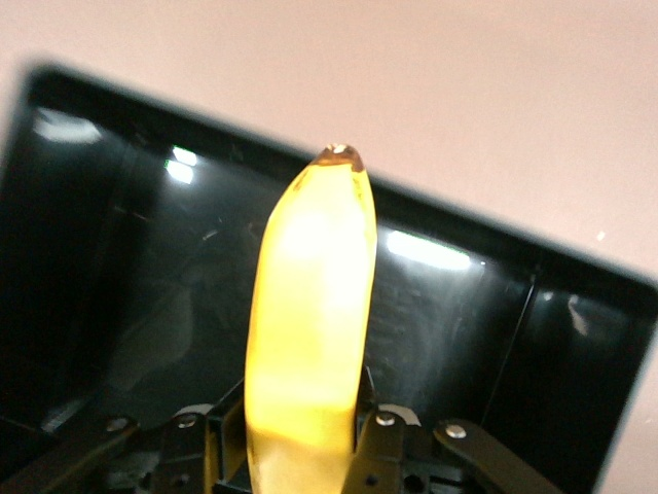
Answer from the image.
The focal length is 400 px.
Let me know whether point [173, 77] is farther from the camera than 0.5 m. Nope
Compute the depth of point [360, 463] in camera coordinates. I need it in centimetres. Approx. 9.1 cm
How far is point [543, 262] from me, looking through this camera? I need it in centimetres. Approx. 26.5 cm
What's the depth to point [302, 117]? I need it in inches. Approx. 11.0 in
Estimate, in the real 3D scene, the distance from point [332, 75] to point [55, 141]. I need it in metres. Approx. 0.176 m
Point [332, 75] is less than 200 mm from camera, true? Nope
